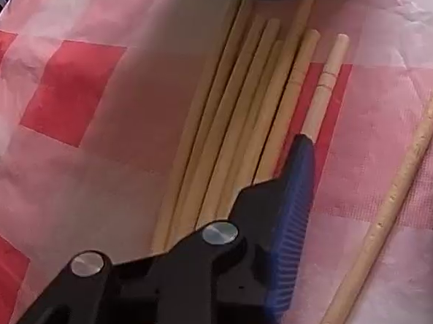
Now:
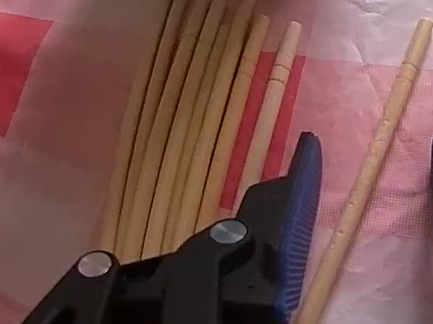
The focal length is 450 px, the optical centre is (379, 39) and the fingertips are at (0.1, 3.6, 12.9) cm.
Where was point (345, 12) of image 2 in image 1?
[390, 22]
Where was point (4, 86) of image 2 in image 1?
[79, 105]
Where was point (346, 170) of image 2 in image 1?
[386, 167]
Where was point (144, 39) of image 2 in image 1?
[206, 59]
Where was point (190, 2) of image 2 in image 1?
[248, 24]
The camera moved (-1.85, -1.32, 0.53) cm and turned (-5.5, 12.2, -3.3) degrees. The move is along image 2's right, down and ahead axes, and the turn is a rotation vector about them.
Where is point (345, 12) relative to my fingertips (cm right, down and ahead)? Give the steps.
In image 1: (390, 22)
Lens distortion: small
Without the rotation = (390, 22) rotated by (5.5, -12.2, 3.3) degrees = (295, -25)
Shift in x = 295 - 345 = -50 px
Pixels from centre = 295 - 379 = -84 px
Depth = (focal length · move right - pixels from centre · move ahead) / shift = (450 · (-1.85) - (-84) · 0.53) / (-50) = (-832.5 - (-44.52)) / (-50) = -787.98 / (-50) = 15.8 cm
Right of the camera = (x - centre x) · depth / focal length = (345 - 379) · 15.8 / 450 = -1.2 cm
Down from the camera = (y - centre y) · depth / focal length = (12 - 39) · 15.8 / 450 = -0.9 cm
Offset = (right, down, depth) - fingertips = (-1.2, -0.9, 15.8) - (0.1, 3.6, 12.9) = (-1.3, -4.5, 2.9) cm
Between the fingers? no
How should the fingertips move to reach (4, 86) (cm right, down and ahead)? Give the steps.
In image 1: (79, 105)
Lens distortion: too large to triangulate
Depth ≈ 13.7 cm
Right of the camera ≈ -15.5 cm
Down from the camera ≈ 2.0 cm
Offset = (right, down, depth) - fingertips = (-15.5, 2.0, 13.7) - (0.1, 3.6, 12.9) = (-15.6, -1.6, 0.8) cm
Between the fingers? no
